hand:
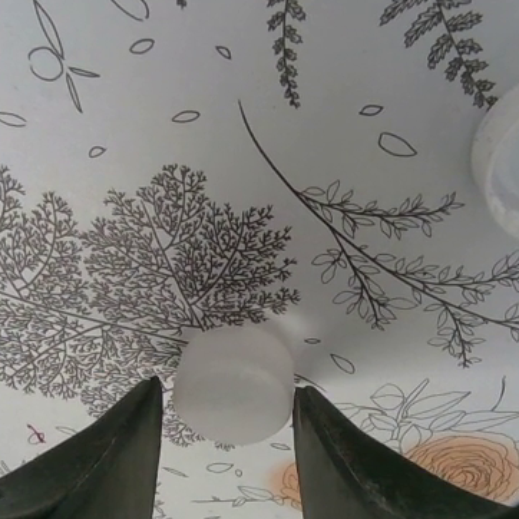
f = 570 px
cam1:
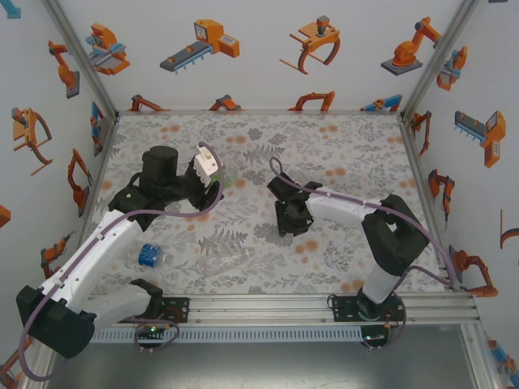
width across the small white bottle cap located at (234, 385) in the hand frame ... 30 millimetres
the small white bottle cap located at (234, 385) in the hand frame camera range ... 137 millimetres
